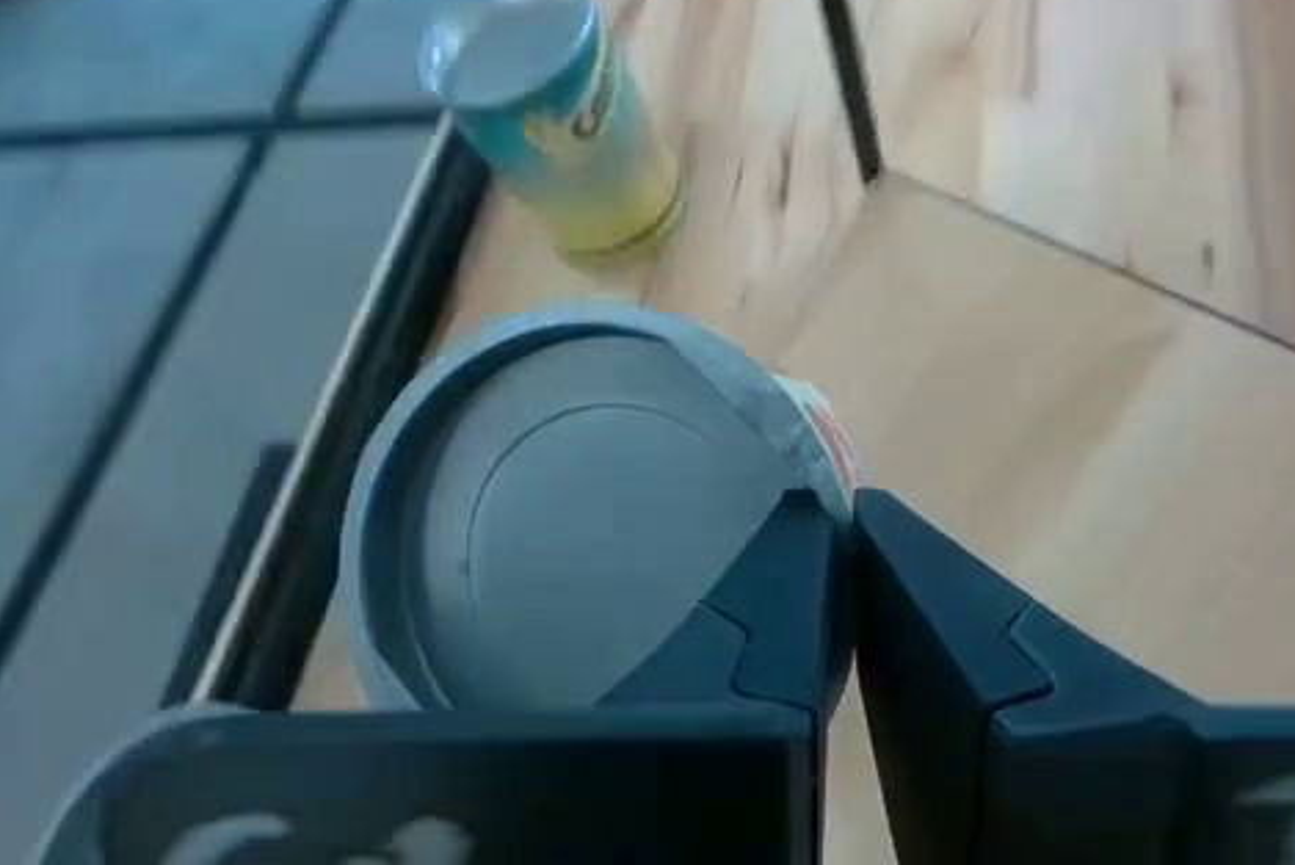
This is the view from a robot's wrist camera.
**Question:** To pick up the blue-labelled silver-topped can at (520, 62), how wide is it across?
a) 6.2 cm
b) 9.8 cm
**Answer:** a

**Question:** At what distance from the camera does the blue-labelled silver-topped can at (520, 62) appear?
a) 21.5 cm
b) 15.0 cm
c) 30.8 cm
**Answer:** c

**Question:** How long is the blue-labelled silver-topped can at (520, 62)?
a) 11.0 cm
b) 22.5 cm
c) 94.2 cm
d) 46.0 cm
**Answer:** a

